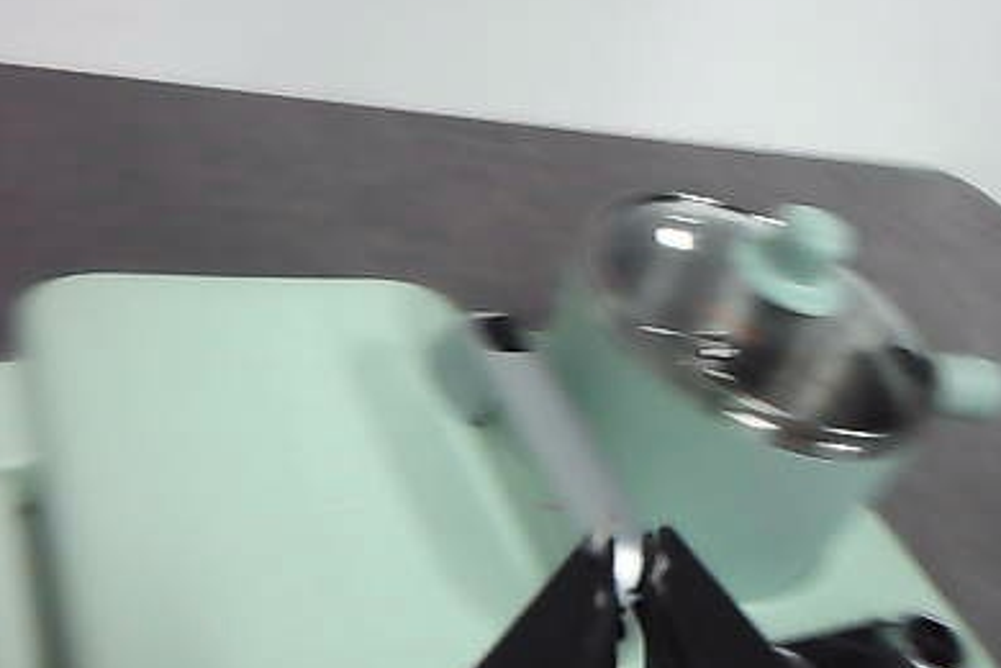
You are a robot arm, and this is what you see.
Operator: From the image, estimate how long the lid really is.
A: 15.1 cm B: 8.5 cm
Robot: A
